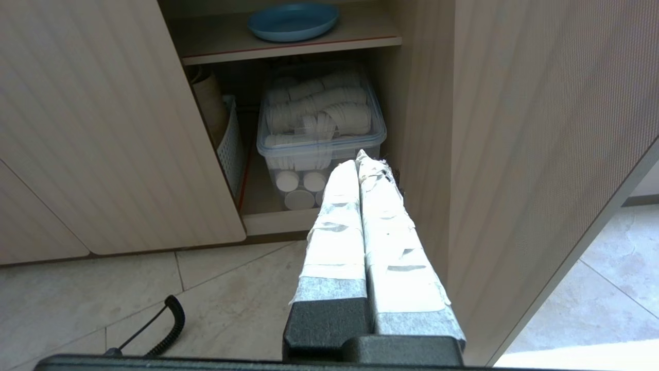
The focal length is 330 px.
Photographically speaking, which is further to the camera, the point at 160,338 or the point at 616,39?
the point at 160,338

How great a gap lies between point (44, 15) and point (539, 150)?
2.203 feet

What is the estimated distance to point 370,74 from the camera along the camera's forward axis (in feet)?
3.092

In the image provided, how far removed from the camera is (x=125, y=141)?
63.3cm

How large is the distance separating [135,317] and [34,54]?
59.6 centimetres

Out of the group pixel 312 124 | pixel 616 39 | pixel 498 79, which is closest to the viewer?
pixel 616 39

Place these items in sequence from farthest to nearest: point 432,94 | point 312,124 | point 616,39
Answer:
1. point 312,124
2. point 432,94
3. point 616,39

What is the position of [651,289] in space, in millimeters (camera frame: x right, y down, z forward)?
(758, 241, 763)

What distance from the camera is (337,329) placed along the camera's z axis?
2.59 inches

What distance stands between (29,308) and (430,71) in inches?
43.06

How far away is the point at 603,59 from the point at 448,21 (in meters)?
0.248

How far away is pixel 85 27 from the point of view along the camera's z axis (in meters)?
0.488

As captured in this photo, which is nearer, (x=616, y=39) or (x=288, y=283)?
(x=616, y=39)

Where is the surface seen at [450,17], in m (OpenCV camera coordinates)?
(0.157, -0.222, 0.427)

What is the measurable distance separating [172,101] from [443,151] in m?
0.475

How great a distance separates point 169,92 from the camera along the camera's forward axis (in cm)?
57.1

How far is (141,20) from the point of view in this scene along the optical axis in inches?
19.20

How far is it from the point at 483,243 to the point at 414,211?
11.05 inches

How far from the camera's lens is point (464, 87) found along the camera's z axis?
0.424 metres

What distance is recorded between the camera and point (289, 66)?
103.5 cm

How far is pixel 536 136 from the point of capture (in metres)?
0.306

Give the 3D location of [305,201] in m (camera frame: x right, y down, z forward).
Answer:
(-0.067, 0.039, 0.867)

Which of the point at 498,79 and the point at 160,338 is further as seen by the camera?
the point at 160,338
